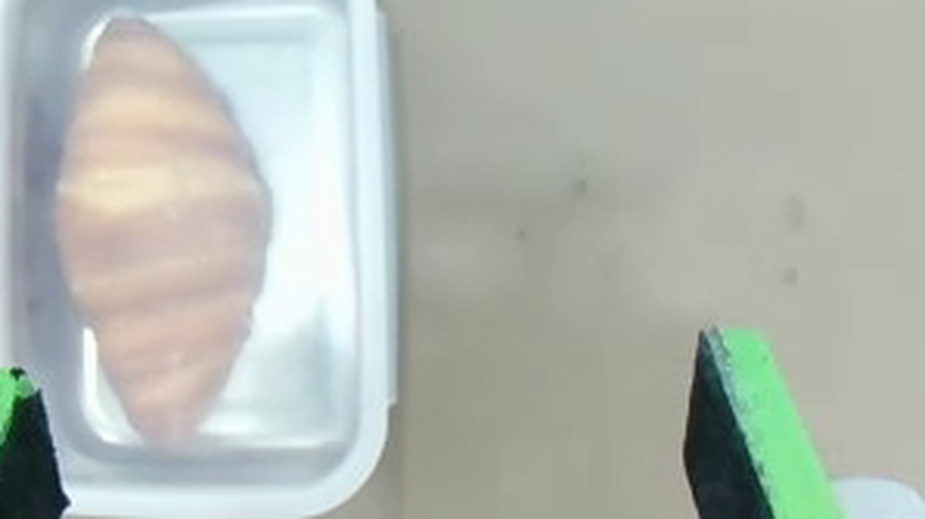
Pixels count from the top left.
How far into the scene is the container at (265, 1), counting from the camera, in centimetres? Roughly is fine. About 40 cm
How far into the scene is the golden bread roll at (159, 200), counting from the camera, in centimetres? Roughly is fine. About 36 cm
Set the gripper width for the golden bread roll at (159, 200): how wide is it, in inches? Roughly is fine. About 3 in
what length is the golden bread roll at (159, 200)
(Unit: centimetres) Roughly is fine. About 14 cm
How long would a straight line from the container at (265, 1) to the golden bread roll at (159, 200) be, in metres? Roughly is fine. About 0.09 m
